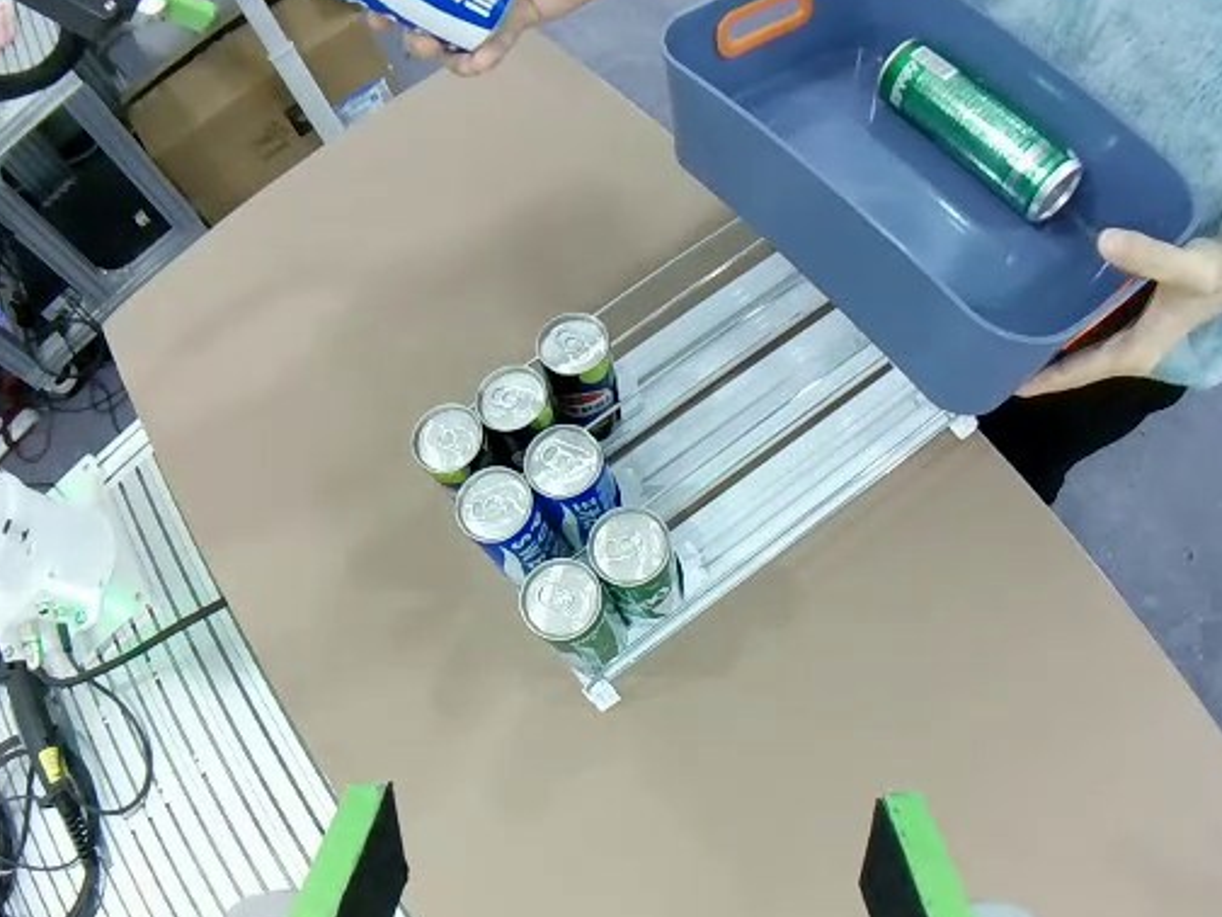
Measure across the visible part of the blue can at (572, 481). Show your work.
Physical span ≈ 4.8 cm
Opposite edges: (544, 501), (606, 459)
Apparent span = sqrt((606 - 544)^2 + (501 - 459)^2) = 75 px
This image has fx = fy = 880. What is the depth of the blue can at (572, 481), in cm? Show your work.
Distance = focal length * physical span / apparent span = 880 * 4.8 / 75 = 56.3 cm
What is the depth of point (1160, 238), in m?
0.405
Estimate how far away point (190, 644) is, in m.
0.868
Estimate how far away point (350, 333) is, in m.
0.785
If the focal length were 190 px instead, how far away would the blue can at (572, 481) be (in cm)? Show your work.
Distance = focal length * physical span / apparent span = 190 * 4.8 / 75 = 12.2 cm
